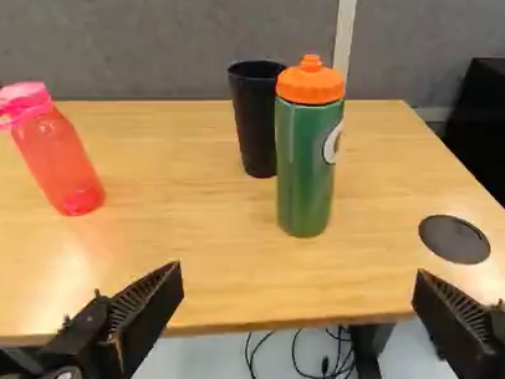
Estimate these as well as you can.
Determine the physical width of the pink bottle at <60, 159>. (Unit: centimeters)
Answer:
7.1 centimeters
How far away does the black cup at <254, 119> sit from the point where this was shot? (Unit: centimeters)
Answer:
42.5 centimeters
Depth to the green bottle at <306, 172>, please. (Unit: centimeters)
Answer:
32.8 centimeters
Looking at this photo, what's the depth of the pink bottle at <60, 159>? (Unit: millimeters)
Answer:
361 millimeters
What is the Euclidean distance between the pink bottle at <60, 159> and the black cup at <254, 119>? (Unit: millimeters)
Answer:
247 millimeters
